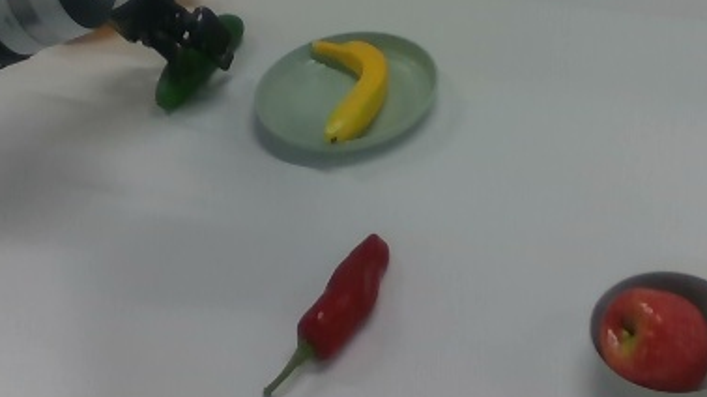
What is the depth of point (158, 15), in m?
1.184
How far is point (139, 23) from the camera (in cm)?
117.9
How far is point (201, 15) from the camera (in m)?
1.192
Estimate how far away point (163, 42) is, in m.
1.306
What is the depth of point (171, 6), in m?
1.195
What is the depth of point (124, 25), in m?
1.182
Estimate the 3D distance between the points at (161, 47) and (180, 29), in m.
0.100
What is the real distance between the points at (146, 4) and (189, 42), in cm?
8.0
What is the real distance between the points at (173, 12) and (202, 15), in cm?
3.3
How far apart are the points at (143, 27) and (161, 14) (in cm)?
2.4
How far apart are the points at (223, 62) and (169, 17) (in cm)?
10.0
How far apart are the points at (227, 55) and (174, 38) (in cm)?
6.8
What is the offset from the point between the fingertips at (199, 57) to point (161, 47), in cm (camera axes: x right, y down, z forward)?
-4.3, -1.1, 0.1
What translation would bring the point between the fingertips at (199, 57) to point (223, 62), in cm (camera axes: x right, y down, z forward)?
3.2, 0.6, -3.4
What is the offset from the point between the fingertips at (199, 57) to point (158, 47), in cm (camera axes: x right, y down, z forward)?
-4.7, -1.1, -0.4
